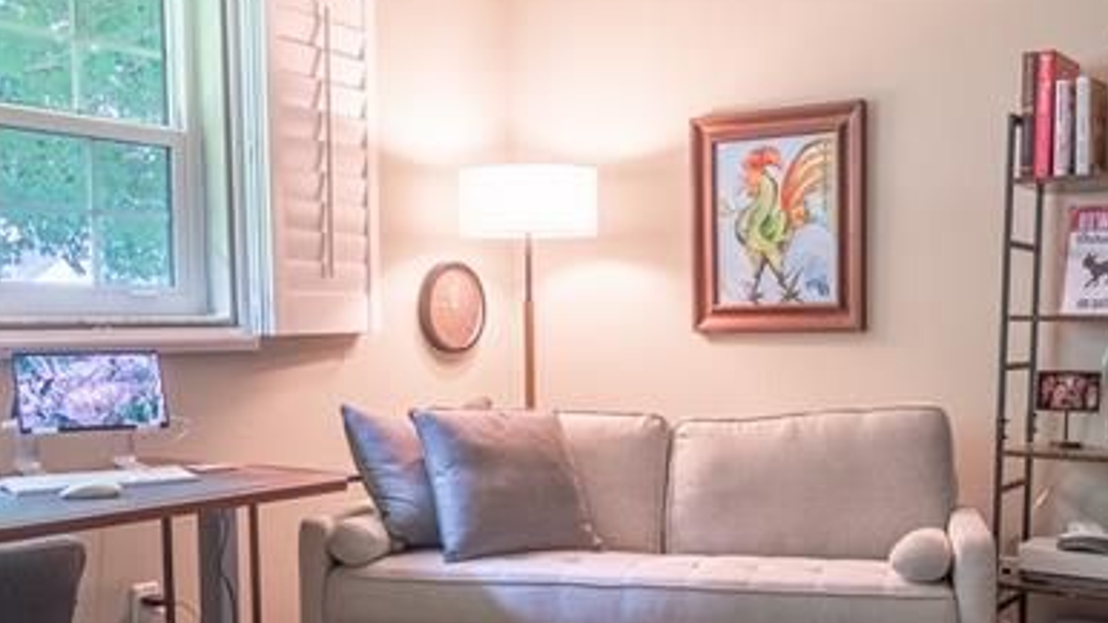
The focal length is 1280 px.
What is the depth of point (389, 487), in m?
3.49
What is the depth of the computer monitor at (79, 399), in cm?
300.6
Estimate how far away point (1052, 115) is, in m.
3.34
